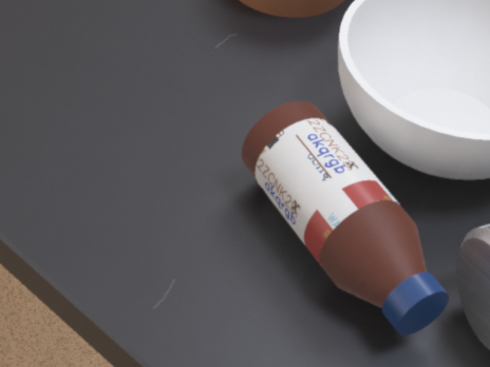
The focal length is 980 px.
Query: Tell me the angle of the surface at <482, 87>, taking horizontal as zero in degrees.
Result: Approx. 40°
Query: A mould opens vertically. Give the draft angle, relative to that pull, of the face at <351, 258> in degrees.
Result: Approx. 29°
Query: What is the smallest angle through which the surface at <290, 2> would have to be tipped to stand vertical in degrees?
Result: Approx. 14°
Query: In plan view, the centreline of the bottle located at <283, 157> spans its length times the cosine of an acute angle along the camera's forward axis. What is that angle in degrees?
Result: Approx. 32°
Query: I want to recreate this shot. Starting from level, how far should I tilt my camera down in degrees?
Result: Approx. 47°
